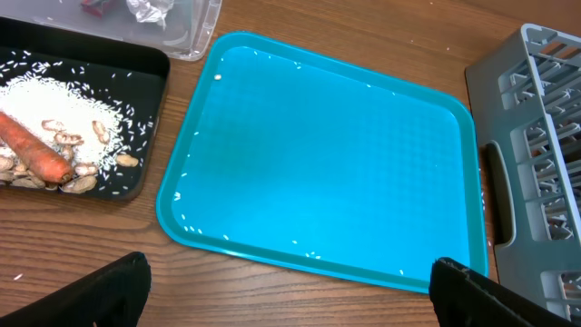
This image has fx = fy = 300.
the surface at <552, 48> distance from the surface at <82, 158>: 69 centimetres.
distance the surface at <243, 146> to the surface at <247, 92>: 8 centimetres.
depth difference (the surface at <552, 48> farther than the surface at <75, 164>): 16 centimetres.
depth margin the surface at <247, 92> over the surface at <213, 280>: 9 centimetres.
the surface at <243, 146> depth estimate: 37 centimetres.
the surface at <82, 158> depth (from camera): 32 centimetres.
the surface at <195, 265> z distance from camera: 31 centimetres.
